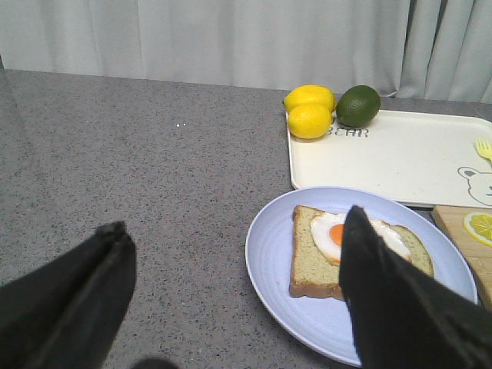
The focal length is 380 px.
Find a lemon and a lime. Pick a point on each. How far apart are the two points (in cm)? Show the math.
Lemon: pixel (310, 121), depth ≈ 58.9 cm
Lime: pixel (359, 104), depth ≈ 62.6 cm
Difference in the image plane ≈ 9.3 cm
Depth difference = 62.6 - 58.9 = 3.7 cm
Straight-line distance = sqrt(difference in the image plane^2 + depth difference^2) = sqrt(9.3^2 + 3.7^2) = 10.0 cm
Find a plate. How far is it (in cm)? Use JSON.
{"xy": [318, 322], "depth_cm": 35.2}
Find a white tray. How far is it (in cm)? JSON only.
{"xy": [416, 159], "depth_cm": 59.0}
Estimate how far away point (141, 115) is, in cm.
66.1
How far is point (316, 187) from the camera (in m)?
0.47
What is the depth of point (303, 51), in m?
0.74
